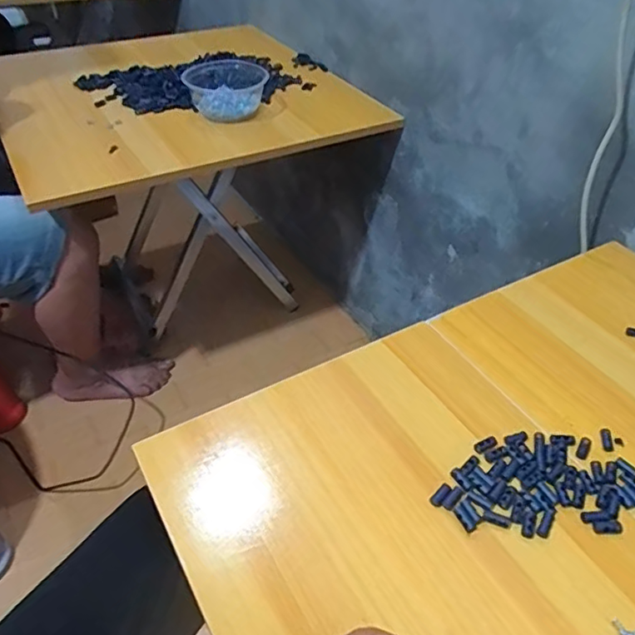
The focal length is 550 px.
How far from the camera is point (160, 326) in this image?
112.6cm

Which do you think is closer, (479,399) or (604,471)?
(604,471)

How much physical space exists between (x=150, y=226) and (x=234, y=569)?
104.9 centimetres

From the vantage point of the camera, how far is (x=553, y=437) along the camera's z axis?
17.74 inches

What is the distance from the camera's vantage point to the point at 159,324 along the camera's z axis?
3.678 feet

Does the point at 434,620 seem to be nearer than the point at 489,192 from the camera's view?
Yes

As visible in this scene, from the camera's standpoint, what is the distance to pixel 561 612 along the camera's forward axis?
1.170ft

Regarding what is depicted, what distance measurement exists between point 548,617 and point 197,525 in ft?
0.787

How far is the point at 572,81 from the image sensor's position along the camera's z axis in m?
0.671

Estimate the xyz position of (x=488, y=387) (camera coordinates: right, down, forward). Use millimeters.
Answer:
(152, 62, 491)

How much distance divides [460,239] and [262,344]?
50.8cm

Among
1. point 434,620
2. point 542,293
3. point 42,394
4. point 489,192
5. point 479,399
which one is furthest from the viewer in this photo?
point 42,394

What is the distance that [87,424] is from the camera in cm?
105.8

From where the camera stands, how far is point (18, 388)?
1062 millimetres

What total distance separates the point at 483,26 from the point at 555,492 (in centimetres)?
62.3

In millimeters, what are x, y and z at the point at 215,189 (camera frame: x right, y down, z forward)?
(-191, -239, 1033)

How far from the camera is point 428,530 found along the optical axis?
0.394 meters

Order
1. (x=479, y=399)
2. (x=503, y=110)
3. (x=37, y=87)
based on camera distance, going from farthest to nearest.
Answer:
1. (x=37, y=87)
2. (x=503, y=110)
3. (x=479, y=399)

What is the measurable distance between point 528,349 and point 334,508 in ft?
0.829

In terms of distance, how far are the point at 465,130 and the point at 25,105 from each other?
28.92 inches

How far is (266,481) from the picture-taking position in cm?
41.3

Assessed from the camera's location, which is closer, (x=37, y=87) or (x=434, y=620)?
(x=434, y=620)

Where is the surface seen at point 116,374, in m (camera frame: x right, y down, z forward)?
(-0.392, 0.112, 1.081)
